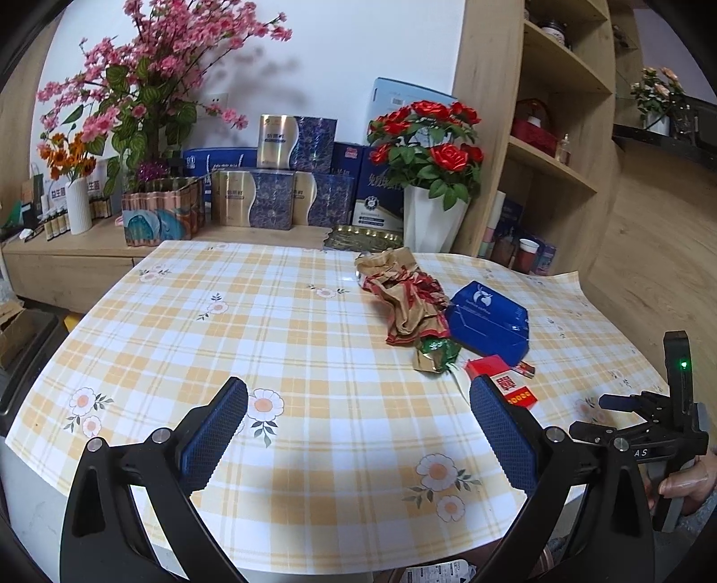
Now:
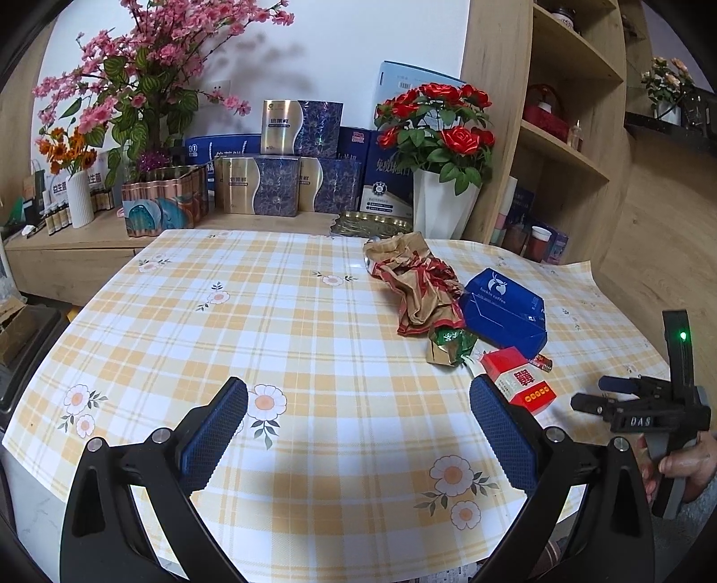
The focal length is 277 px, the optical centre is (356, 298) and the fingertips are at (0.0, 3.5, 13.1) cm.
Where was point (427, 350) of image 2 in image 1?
[414, 358]
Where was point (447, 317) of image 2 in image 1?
[433, 328]
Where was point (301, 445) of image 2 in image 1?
[297, 443]
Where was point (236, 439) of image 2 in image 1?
[237, 438]
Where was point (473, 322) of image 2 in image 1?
[458, 332]
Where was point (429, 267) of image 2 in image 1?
[417, 280]
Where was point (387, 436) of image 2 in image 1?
[377, 435]
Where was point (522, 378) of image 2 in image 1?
[503, 384]
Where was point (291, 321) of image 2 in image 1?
[287, 331]
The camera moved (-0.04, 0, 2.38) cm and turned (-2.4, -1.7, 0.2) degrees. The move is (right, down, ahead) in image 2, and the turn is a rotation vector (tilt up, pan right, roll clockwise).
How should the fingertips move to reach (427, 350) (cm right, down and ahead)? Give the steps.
In image 1: (414, 358)
Lens distortion: small
With the camera's turn undone = (414, 358) rotated by (2.4, 1.7, -0.2) degrees = (422, 346)
Shift in x = 422 - 427 = -5 px, too small to triangulate
Depth: about 30.6 cm
Right of the camera: about 8.1 cm
Down from the camera: about 5.9 cm
Offset = (right, down, depth) - fingertips = (8.1, 5.9, 30.6) - (0.0, 3.5, 13.1) = (8.1, 2.4, 17.5) cm
If I closed now, would that point be between the fingertips? no
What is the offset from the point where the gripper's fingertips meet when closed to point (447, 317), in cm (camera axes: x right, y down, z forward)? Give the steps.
In image 1: (433, 328)
Lens distortion: small
With the camera's turn undone = (433, 328) rotated by (2.4, 1.7, -0.2) degrees = (442, 316)
Shift in x = 442 - 447 = -5 px, too small to triangulate
Depth: about 31.3 cm
Right of the camera: about 10.7 cm
Down from the camera: about 2.3 cm
Offset = (right, down, depth) - fingertips = (10.7, 2.3, 31.3) - (0.0, 3.5, 13.1) = (10.7, -1.2, 18.2) cm
If I closed now, would that point be between the fingertips? no
